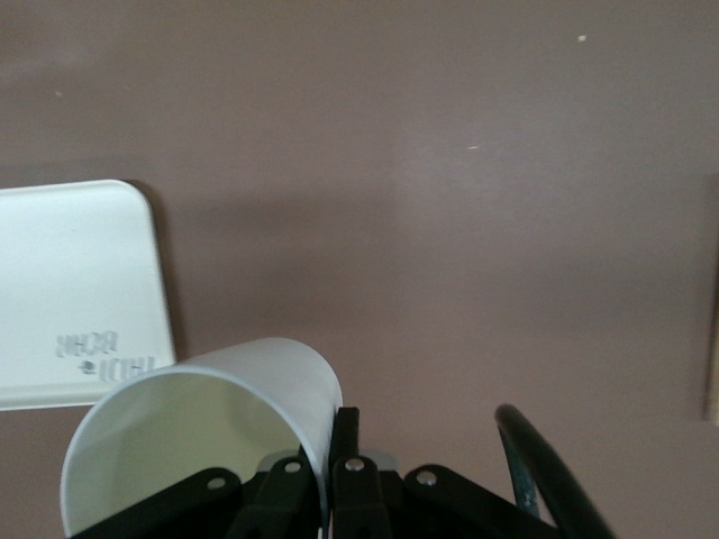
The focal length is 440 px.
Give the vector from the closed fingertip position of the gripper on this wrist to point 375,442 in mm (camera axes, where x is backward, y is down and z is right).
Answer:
(-282, 117, 25)

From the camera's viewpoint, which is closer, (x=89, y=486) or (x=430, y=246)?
(x=89, y=486)

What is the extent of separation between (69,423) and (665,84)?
667 mm

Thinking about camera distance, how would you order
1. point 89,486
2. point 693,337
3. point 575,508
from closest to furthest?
point 575,508 < point 89,486 < point 693,337

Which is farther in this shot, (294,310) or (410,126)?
(294,310)

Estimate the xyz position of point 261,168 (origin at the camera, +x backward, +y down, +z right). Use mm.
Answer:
(-403, -95, -94)

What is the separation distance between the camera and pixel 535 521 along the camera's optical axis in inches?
3.65

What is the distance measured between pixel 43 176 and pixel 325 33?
29.9 centimetres

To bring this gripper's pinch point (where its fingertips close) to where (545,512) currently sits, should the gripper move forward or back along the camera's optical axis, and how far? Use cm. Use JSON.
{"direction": "forward", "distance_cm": 14.3}

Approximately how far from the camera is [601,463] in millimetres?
439

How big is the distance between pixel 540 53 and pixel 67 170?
44.7 centimetres

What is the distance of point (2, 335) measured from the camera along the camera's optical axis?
0.440 metres

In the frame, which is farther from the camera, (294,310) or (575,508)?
(294,310)

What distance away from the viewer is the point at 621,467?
1.439 feet

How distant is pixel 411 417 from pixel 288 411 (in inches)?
13.72

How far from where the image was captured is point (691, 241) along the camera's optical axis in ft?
1.303

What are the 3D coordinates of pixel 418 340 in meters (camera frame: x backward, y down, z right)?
(-0.425, 0.068, 0.055)

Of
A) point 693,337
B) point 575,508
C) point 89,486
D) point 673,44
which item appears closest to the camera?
point 575,508

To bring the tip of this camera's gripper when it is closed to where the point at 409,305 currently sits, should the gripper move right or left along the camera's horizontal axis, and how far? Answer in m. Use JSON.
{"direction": "right", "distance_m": 0.056}

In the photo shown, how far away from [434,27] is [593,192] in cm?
20.5

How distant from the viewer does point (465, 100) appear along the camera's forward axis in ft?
1.263

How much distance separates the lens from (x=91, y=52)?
1.281 ft

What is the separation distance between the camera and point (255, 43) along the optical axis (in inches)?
15.11

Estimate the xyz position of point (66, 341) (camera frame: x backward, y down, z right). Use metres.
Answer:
(-0.438, 0.072, -0.301)

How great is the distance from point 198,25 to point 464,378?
411 mm

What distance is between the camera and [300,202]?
407 mm

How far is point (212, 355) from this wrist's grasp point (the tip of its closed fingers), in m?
0.053
